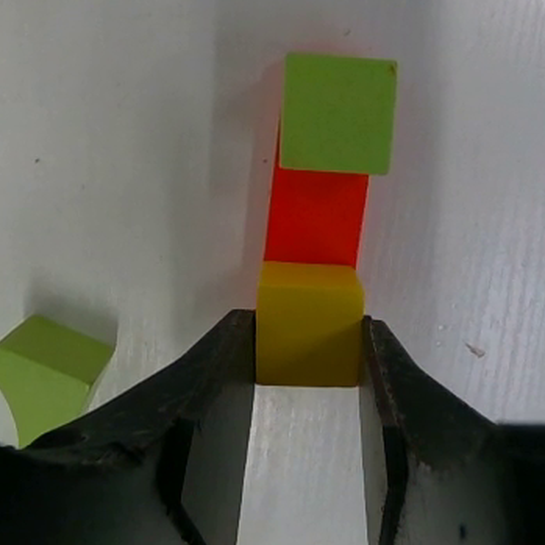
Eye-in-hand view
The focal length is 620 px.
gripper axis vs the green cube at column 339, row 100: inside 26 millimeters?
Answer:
No
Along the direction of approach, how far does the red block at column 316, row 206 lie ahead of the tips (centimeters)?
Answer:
Approximately 3.2 centimeters
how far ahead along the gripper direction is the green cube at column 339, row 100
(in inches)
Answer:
Approximately 1.1 inches
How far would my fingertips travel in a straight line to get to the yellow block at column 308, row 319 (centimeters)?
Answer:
Approximately 1.0 centimeters
